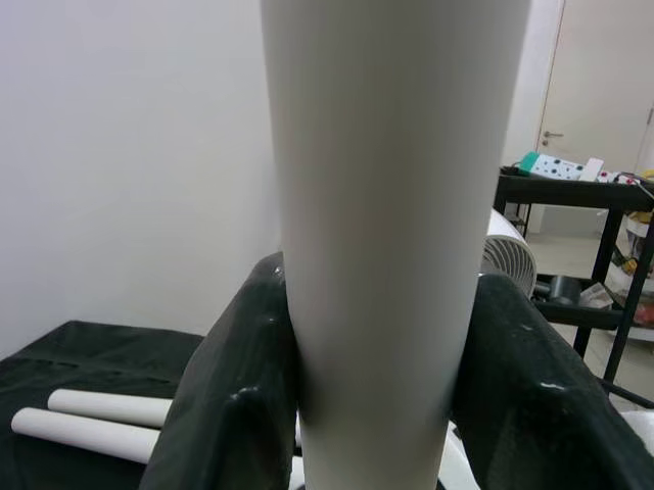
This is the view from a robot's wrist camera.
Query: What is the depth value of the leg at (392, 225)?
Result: About 5.3 centimetres
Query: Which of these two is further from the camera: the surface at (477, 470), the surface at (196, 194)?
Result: The surface at (196, 194)
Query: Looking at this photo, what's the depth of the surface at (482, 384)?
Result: About 6.4 centimetres
